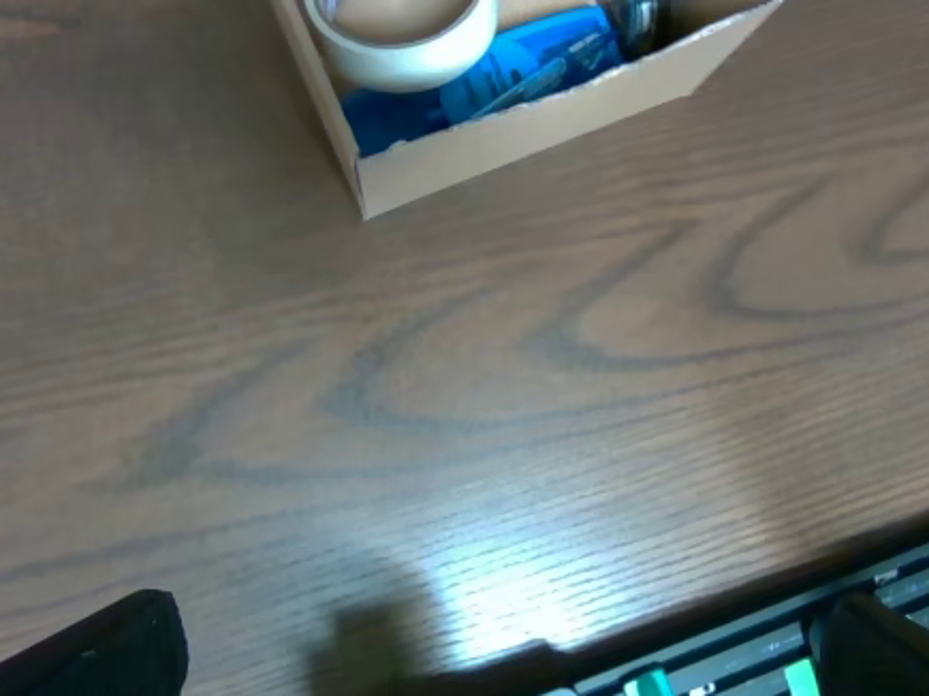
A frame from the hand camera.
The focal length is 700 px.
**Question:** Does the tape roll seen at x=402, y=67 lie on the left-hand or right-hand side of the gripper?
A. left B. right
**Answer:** A.

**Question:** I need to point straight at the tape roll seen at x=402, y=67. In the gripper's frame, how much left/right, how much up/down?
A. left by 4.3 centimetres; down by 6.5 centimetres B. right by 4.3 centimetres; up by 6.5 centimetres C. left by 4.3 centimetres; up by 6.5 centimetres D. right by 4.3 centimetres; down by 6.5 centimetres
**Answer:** C.

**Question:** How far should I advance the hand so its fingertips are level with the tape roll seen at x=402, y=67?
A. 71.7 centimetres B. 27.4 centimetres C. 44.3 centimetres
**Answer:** B.

